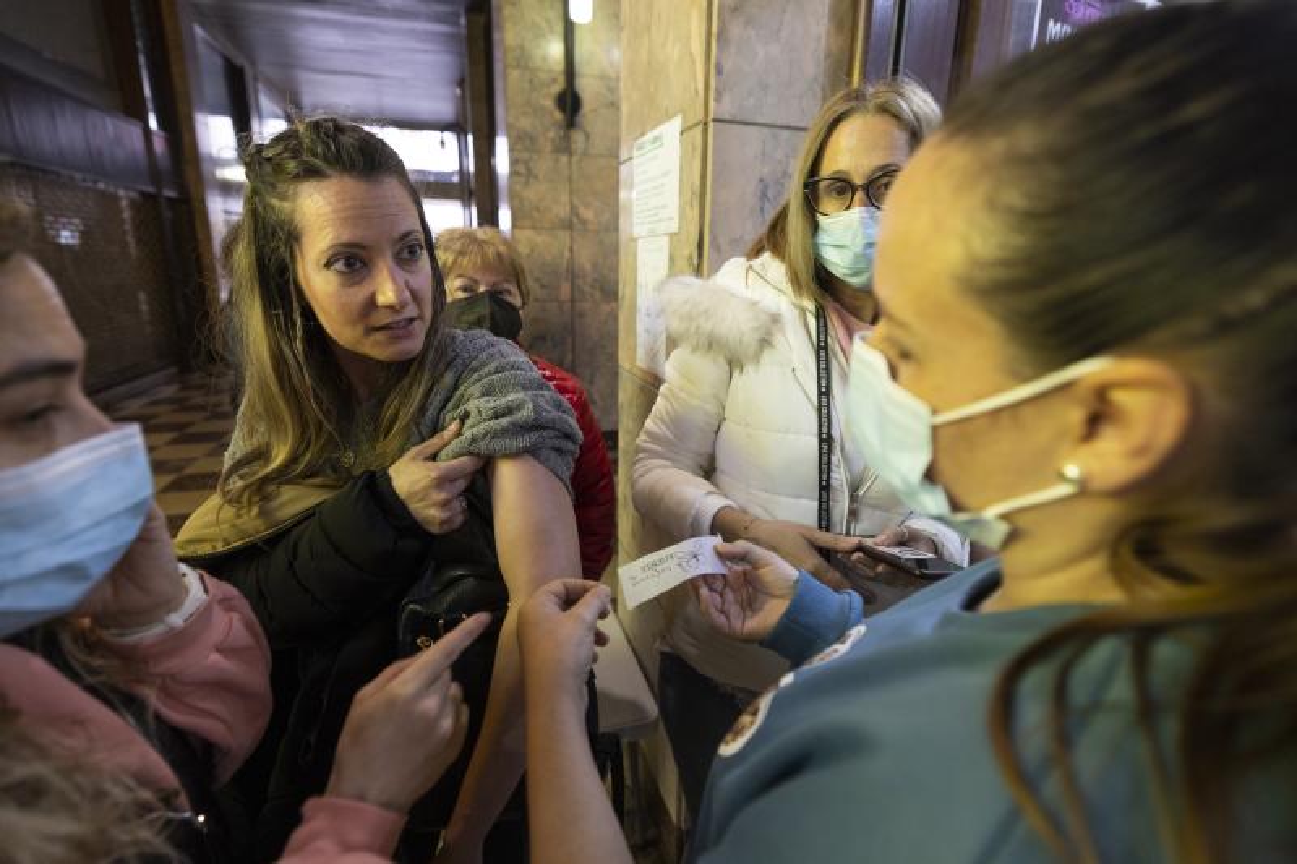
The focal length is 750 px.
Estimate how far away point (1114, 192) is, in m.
0.375
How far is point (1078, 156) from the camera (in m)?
0.382
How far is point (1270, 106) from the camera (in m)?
0.359
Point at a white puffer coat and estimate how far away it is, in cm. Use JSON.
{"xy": [749, 438], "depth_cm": 98.4}
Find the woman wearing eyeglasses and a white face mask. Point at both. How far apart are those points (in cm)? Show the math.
Woman wearing eyeglasses: pixel (775, 404), depth ≈ 96.0 cm
White face mask: pixel (910, 440), depth ≈ 48.2 cm
Offset across the image ≈ 4.1 cm
Depth offset = 96.0 − 48.2 = 47.8 cm
Distance = √(offset across the image² + depth offset²) = √(4.1² + 47.8²) = 48.0 cm
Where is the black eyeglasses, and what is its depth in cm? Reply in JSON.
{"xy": [847, 192], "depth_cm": 93.8}
